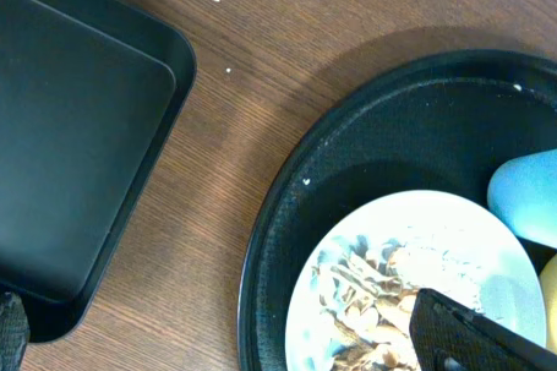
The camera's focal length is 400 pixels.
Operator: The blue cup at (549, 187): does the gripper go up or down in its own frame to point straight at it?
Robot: down
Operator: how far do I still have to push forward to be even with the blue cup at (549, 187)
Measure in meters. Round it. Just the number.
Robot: 0.14
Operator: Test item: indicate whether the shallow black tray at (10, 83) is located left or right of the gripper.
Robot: left
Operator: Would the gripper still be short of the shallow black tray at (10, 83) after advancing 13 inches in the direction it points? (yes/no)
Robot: no
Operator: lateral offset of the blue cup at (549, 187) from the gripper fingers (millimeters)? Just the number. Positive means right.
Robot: 198
